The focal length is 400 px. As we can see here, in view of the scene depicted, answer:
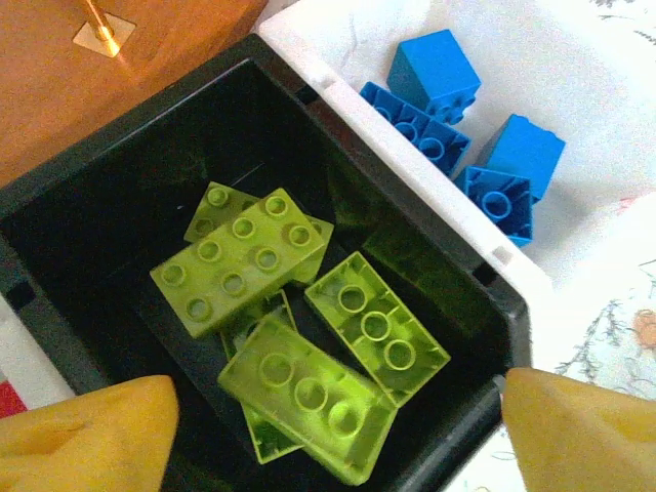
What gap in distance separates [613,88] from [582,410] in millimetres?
166

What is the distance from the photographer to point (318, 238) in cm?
16.4

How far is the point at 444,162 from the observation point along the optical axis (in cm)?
21.5

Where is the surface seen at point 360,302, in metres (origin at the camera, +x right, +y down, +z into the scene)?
(0.013, 0.025, 0.180)

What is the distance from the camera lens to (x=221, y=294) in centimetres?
15.4

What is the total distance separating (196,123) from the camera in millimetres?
151

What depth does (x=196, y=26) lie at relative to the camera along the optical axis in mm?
224

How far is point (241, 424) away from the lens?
175 mm

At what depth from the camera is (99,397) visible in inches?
3.13

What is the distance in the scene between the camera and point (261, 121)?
176 mm

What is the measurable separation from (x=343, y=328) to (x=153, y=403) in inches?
4.08

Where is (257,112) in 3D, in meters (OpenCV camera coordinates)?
(-0.031, -0.057, 0.170)

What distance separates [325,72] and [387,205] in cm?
5.6

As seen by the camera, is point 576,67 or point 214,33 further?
point 214,33

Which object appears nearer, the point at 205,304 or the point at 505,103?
the point at 205,304

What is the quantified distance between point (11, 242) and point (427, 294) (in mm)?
147

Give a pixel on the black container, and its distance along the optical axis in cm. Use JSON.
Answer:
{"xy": [103, 205], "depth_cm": 14.6}

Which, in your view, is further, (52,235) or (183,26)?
(183,26)
